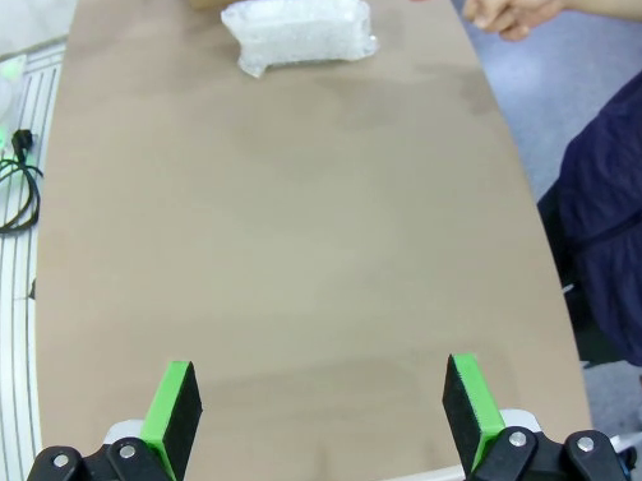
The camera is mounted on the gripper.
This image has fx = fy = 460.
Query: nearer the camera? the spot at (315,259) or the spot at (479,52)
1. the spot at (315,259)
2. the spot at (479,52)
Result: 1
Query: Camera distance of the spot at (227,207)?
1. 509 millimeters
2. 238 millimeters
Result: 1
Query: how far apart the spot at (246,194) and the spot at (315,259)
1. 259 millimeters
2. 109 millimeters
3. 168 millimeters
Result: 2
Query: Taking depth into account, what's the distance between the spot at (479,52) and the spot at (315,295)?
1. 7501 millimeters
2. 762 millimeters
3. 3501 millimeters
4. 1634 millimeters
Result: 4
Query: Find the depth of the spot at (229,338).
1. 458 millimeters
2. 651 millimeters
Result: 1
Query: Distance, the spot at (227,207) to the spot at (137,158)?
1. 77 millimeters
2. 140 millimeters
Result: 2
